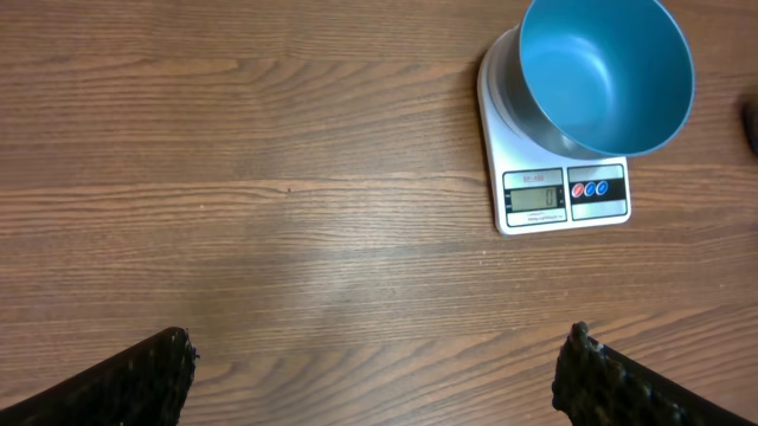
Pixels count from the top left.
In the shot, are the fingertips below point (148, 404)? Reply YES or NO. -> NO.
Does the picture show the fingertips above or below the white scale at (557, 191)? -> Below.
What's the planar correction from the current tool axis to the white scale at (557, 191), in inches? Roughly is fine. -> right: 7, down: 3
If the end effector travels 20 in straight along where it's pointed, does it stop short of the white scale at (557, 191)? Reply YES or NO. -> NO.
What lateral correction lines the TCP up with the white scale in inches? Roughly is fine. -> right: 7
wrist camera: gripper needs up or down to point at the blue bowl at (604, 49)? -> up
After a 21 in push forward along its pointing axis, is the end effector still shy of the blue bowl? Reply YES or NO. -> NO.
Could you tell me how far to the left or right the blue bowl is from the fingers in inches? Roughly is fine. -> right: 9
